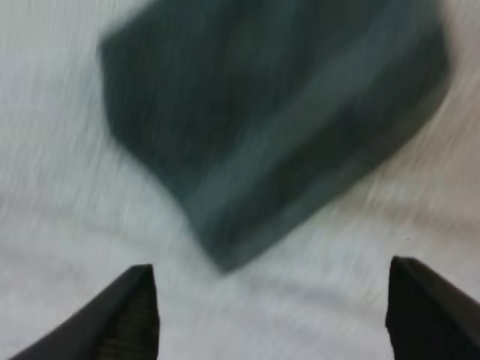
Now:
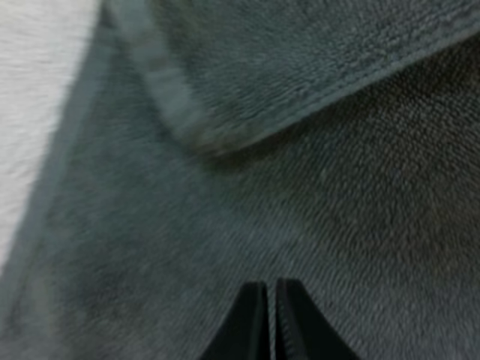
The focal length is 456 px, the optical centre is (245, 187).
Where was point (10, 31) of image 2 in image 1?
out of view
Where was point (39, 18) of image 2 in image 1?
out of view
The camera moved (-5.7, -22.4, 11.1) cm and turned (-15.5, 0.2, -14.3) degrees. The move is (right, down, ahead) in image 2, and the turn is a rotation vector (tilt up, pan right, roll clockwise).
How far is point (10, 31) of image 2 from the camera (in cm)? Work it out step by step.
Same point in image 1: out of view, so can't triangulate
Depth ≈ 18.9 cm
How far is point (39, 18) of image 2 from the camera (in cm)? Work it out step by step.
Same point in image 1: out of view, so can't triangulate
Depth ≈ 18.4 cm
